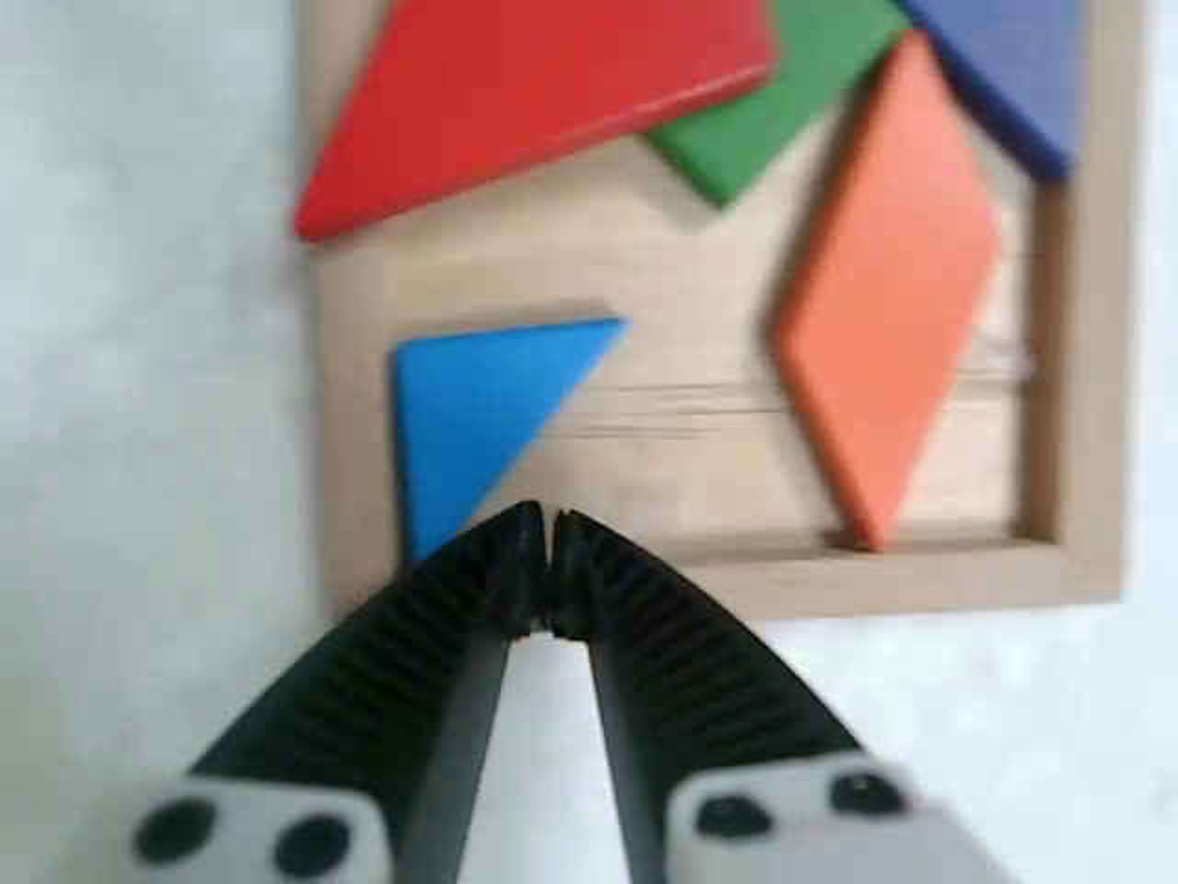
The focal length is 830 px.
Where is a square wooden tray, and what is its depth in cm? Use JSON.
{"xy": [1077, 367], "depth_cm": 13.2}
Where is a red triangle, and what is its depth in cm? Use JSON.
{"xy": [536, 91], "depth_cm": 12.3}
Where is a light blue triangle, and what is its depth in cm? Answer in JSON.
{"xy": [475, 415], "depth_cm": 13.2}
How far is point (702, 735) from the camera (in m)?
0.09
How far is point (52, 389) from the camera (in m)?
0.14
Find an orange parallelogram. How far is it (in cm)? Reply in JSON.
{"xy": [893, 293], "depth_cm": 12.9}
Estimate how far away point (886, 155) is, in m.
0.13
